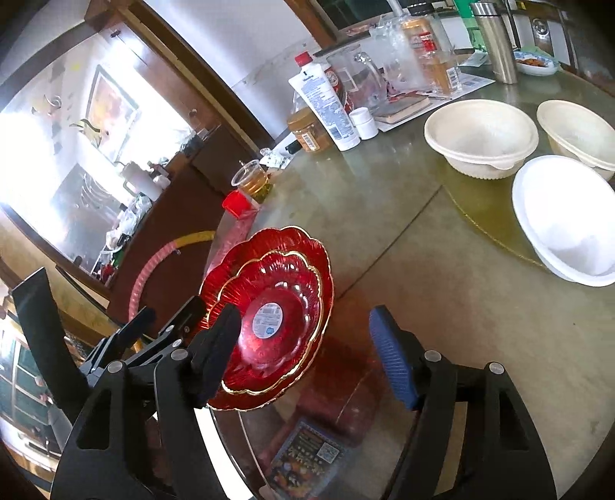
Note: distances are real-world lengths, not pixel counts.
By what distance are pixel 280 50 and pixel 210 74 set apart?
49.9 cm

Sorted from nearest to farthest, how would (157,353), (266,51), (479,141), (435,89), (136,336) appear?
1. (157,353)
2. (136,336)
3. (479,141)
4. (435,89)
5. (266,51)

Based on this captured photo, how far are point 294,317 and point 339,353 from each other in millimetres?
58

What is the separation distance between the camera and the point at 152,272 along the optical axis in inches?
35.48

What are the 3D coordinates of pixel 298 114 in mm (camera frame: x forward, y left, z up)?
(387, 12, 252)

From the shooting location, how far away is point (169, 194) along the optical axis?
1023 millimetres

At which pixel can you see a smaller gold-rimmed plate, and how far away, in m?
(277, 312), 0.249 m

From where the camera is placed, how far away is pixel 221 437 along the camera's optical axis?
22.3cm

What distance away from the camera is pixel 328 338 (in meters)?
0.237

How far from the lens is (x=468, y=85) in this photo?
0.990 feet

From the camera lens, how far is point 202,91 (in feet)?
3.821

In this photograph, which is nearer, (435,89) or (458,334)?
(458,334)

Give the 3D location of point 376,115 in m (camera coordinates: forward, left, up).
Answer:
(0.371, -0.131, 0.250)

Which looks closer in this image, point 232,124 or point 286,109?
point 232,124

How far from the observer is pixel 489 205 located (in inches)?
7.37

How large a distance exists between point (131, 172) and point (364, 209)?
3.739ft

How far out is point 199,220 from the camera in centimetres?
114.3

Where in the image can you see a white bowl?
(565,227)

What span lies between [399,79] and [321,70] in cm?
20.5
